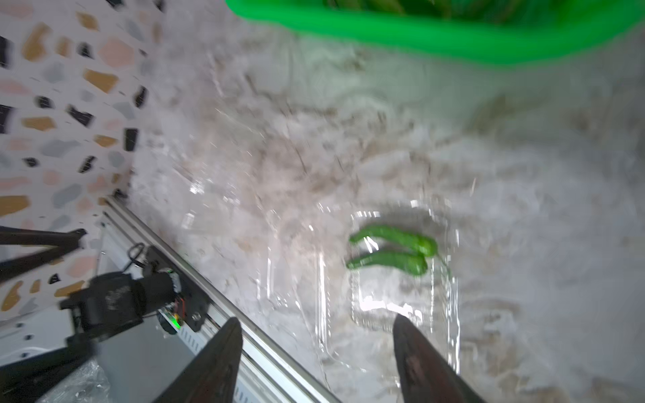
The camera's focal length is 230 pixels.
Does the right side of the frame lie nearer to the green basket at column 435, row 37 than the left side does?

yes

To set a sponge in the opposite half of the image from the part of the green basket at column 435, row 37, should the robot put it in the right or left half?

left

